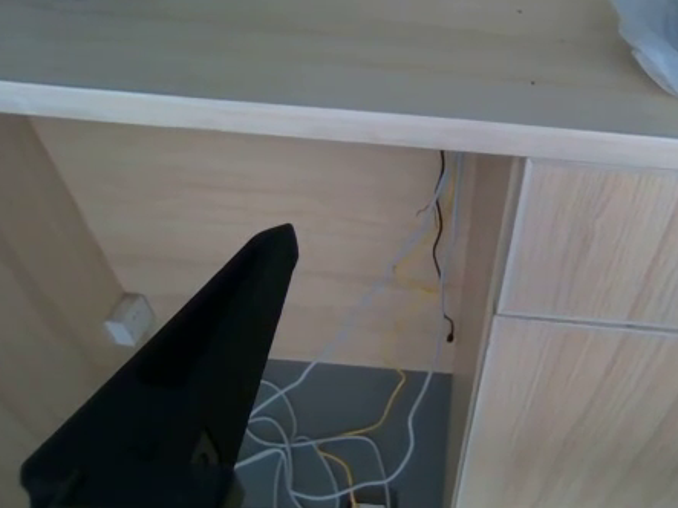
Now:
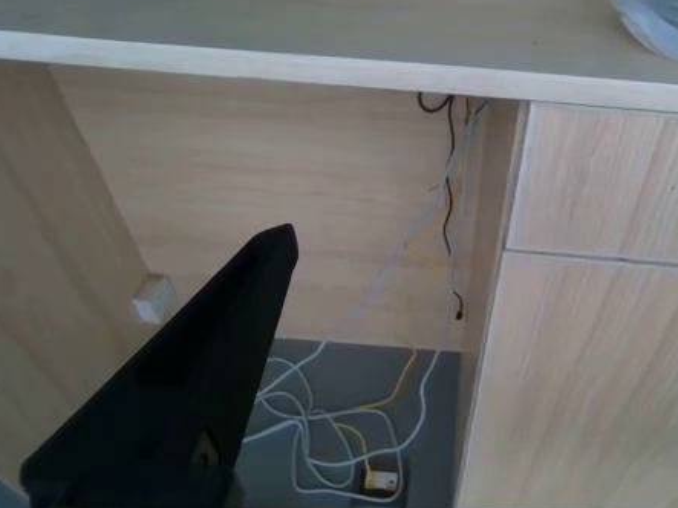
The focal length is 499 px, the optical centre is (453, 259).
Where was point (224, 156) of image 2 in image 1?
[200, 174]
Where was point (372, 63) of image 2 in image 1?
[335, 112]
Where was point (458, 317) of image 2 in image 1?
[449, 340]
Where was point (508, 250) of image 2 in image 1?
[500, 315]
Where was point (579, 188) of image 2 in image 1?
[582, 252]
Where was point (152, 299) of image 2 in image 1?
[126, 320]
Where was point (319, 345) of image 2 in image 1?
[307, 366]
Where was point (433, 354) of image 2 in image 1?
[425, 376]
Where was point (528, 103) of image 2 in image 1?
[524, 159]
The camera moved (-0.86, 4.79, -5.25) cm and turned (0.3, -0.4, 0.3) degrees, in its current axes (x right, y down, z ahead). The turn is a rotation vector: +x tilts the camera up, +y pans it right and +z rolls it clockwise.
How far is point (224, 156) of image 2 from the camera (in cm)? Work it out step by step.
Same point in image 1: (200, 174)
Lens distortion: small
With the camera's turn undone = (200, 174) rotated by (-0.3, 0.4, -0.3) degrees = (204, 178)
Parallax in y = 178 - 156 = 22 px
Pixels from centre = 178 - 259 = -81 px
Depth = (focal length · move down - pixels from centre · move ahead) / parallax = (499 · 4.79 - (-81) · (-5.25)) / 22 = (2390.21 - 425.25) / 22 = 1964.96 / 22 = 89.3 cm
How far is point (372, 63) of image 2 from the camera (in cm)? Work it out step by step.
Same point in image 1: (335, 112)
Lens distortion: small
With the camera's turn undone = (335, 112) rotated by (-0.3, 0.4, -0.3) degrees = (338, 116)
Parallax in y = 116 - 63 = 53 px
Pixels from centre = 116 - 259 = -143 px
Depth = (focal length · move down - pixels from centre · move ahead) / parallax = (499 · 4.79 - (-143) · (-5.25)) / 53 = (2390.21 - 750.75) / 53 = 1639.46 / 53 = 30.9 cm
